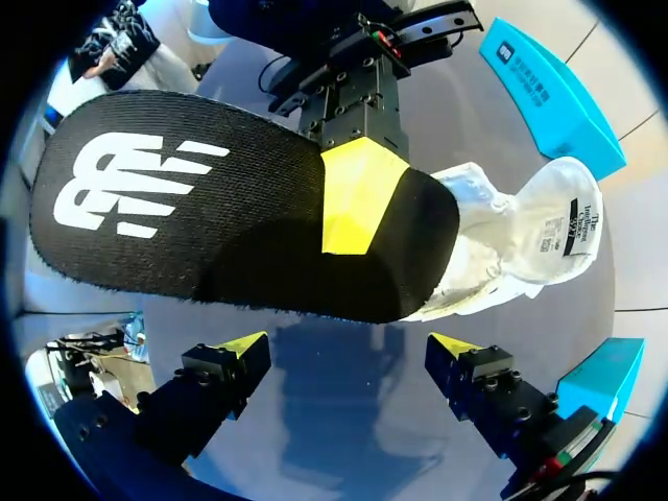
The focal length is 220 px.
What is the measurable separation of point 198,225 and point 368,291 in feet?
0.208

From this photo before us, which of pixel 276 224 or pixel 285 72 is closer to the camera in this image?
pixel 276 224

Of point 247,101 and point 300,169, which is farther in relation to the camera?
point 247,101

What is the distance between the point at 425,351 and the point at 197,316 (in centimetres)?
25.6

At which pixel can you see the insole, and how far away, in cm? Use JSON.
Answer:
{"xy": [209, 205], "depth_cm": 4.9}

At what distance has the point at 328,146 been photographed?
0.218 ft

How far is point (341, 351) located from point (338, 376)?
0.028m

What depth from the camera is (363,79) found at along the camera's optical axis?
0.208 feet

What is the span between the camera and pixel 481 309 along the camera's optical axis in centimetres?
20.9

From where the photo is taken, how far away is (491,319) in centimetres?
21.2

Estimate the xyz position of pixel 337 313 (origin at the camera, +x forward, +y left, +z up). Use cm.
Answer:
(7.9, 0.4, -2.1)

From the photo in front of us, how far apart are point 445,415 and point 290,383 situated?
0.610ft

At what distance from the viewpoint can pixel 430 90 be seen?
25.9 cm

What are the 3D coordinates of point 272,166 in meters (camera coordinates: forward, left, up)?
(0.059, 0.022, 0.027)

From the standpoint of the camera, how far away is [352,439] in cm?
18.8

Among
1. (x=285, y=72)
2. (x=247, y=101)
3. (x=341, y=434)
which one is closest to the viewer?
(x=285, y=72)

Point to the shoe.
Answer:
[522,229]

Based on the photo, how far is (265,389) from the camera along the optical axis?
0.195 meters

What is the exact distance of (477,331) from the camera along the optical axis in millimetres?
210
